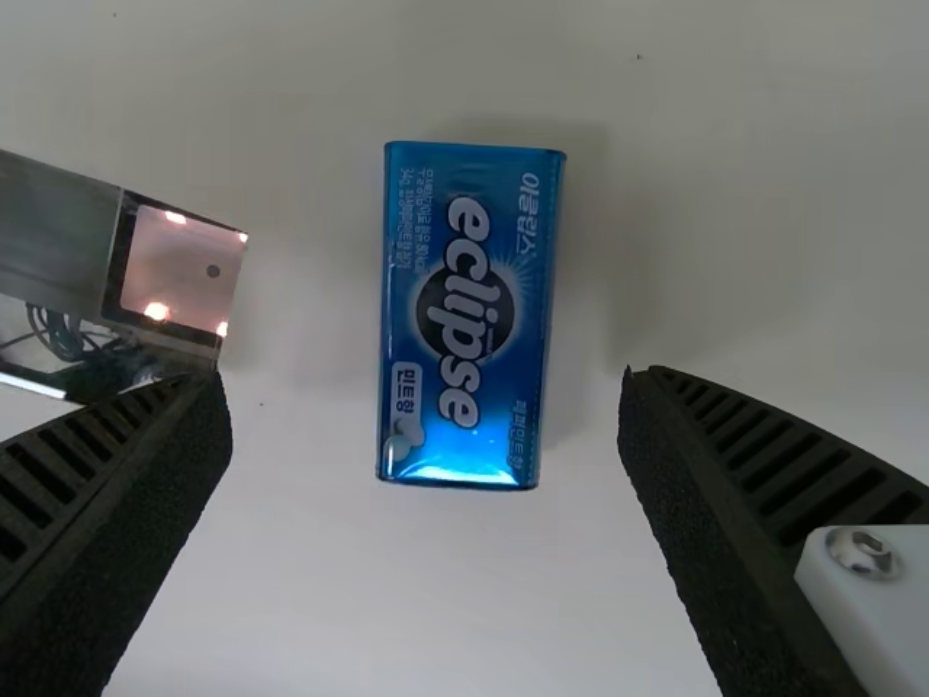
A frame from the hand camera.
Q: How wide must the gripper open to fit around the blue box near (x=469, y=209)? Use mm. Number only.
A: 37
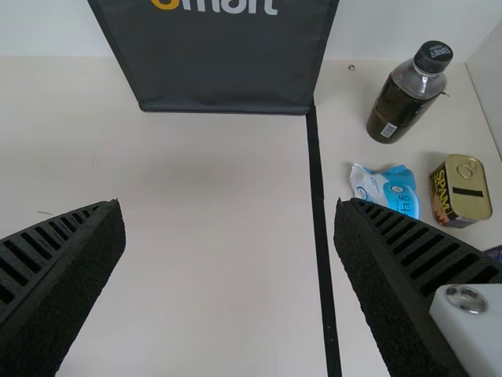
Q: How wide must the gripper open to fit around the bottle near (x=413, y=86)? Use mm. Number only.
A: 73
